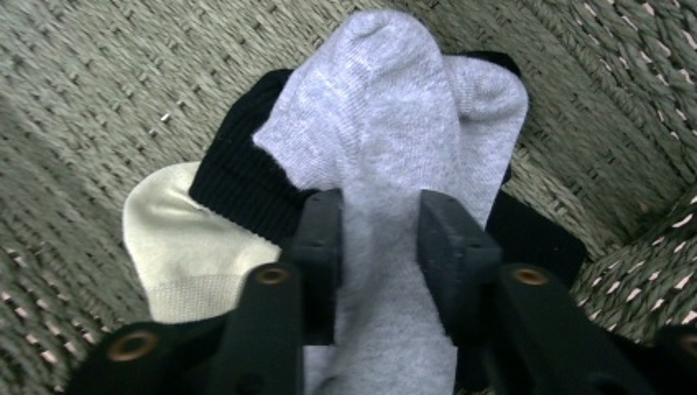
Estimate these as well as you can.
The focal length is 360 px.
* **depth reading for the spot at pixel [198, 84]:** 17cm
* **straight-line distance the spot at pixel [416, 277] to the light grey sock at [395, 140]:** 4cm
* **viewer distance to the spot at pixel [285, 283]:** 7cm
